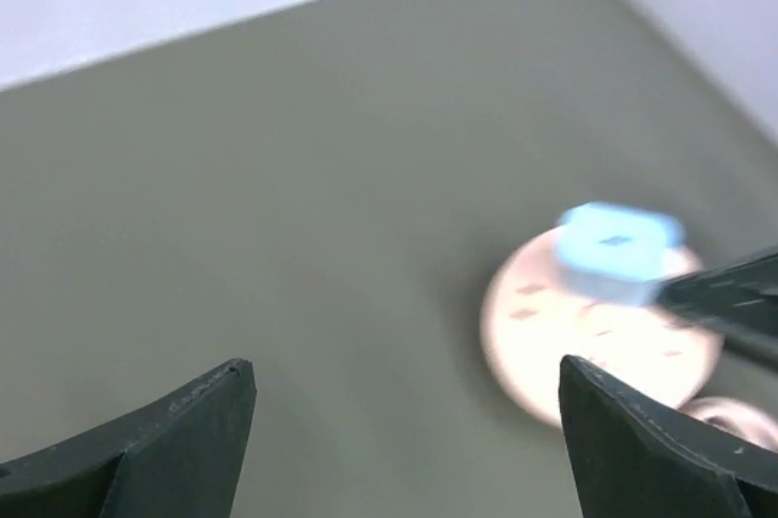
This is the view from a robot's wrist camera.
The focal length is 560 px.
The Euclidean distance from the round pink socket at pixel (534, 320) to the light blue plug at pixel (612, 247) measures 54 millimetres.
